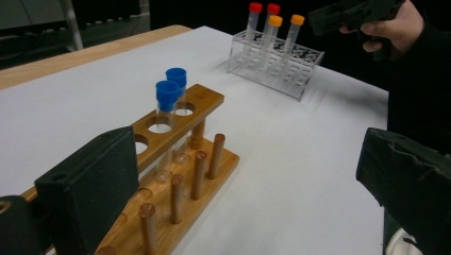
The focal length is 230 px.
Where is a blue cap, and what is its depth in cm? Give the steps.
Position in the image: (168, 89)
Endpoints: (167, 81), (167, 111)
Apparent size = 111 - 81 = 30 px
True size ≈ 2.2 cm
Distance from the camera = focal length · true size / apparent size = 230 · 2.2 / 30 = 16.9 cm
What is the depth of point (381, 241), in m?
0.230
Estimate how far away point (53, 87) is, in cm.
34.3
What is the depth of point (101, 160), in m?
0.067
